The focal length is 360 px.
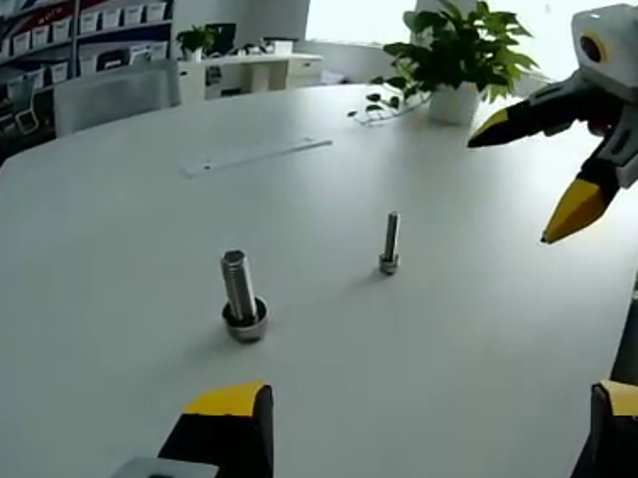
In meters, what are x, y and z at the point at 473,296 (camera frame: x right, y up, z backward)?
(0.141, -0.054, -0.304)

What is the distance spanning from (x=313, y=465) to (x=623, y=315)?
0.33 m

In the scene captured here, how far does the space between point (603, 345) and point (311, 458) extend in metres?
0.27

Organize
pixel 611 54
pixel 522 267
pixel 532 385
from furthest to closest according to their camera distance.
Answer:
pixel 522 267, pixel 532 385, pixel 611 54

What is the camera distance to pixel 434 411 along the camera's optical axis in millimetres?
207

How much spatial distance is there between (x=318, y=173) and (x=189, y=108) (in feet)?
2.11

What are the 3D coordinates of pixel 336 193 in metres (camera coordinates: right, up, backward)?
(0.024, 0.063, -0.493)

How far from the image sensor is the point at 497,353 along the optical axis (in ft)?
0.80

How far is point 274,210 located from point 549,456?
38.8 centimetres

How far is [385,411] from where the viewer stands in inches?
8.27

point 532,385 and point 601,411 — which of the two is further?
point 532,385

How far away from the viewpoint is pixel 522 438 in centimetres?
17.8

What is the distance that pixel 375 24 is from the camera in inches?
133.44

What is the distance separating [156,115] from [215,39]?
265.0cm

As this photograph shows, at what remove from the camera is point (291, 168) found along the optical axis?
57.6cm

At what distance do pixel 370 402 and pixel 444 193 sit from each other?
0.37 metres

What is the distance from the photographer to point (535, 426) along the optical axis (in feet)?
0.60

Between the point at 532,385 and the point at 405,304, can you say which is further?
the point at 405,304

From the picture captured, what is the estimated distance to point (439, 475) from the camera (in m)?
0.17

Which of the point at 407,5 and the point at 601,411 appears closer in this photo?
the point at 601,411

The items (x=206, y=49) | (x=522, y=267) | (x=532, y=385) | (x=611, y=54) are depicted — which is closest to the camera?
(x=611, y=54)

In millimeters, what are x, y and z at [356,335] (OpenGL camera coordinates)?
(27, -74, -269)

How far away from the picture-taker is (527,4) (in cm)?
211.1
